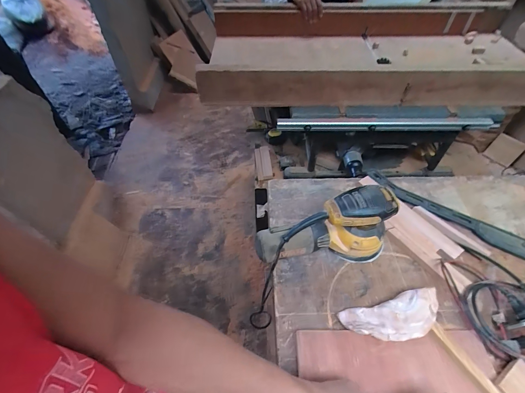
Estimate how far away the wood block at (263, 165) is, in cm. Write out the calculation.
Edges: (260, 146), (265, 180)
True size ≈ 14.5 cm
Apparent size = √((265 − 260)² + (180 − 146)²) = 34 px
Focal length ≈ 280 px
Depth = focal length × true size / apparent size = 280 × 14.5 / 34 = 119.4 cm
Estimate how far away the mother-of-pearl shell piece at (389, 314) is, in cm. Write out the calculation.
Edges: (338, 320), (436, 291)
True size ≈ 17.0 cm
Apparent size = √((436 − 338)² + (320 − 291)²) = 102 px
Depth = focal length × true size / apparent size = 280 × 17.0 / 102 = 46.7 cm
